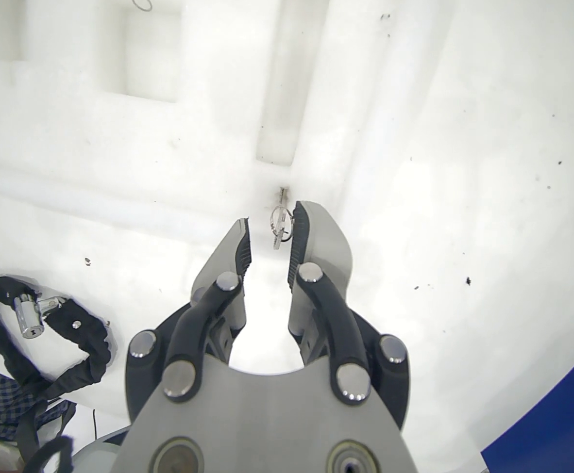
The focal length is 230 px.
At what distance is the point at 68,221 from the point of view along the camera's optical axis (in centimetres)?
19.6

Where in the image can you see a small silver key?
(279, 226)

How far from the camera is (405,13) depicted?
114 mm

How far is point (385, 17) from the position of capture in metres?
0.116

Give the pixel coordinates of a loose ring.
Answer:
(143, 0)

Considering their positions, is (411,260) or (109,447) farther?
(109,447)

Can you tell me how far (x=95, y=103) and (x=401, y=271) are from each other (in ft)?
0.851

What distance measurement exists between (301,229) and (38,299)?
0.324 meters

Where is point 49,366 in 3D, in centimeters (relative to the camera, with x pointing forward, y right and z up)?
(30.7, -33.9, -18.8)

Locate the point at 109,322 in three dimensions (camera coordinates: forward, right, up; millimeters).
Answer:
(251, -198, -97)

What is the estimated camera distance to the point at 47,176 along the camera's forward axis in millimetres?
174

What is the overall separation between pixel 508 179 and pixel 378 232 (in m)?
0.096

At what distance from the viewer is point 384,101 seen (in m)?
0.136

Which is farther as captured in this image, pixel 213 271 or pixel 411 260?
pixel 411 260

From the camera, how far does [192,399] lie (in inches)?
2.26

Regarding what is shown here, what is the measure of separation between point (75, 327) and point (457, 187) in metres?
0.375

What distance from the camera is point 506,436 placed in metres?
0.282

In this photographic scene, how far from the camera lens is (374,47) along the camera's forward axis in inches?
4.85

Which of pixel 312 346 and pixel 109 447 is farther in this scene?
pixel 109 447
